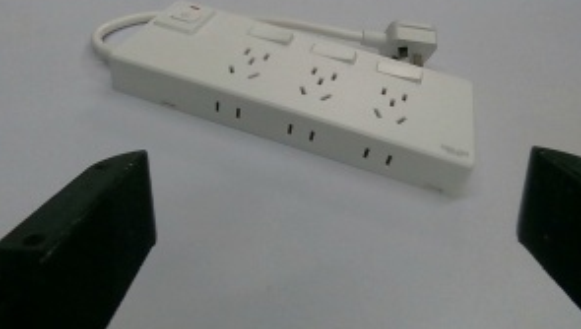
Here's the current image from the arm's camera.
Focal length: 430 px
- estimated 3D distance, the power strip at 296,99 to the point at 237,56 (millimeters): 52
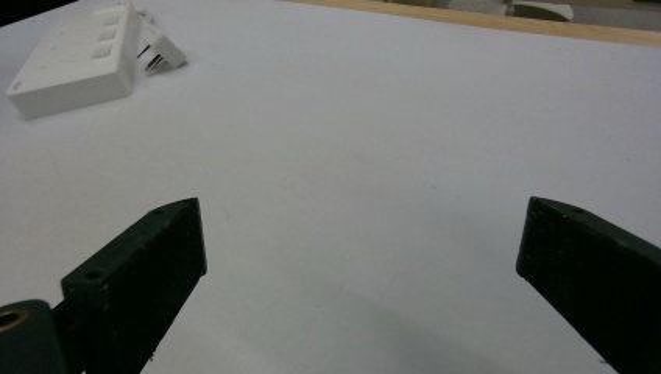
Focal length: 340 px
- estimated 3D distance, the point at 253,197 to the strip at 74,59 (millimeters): 249
